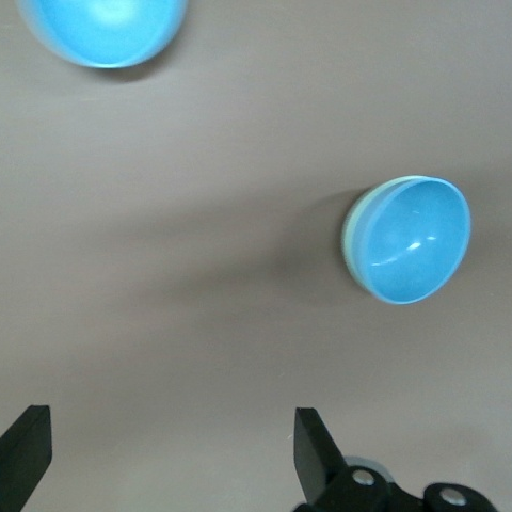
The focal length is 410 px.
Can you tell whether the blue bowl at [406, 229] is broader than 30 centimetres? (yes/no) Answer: No.
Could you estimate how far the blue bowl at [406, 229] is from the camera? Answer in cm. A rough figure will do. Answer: Maybe 47 centimetres.
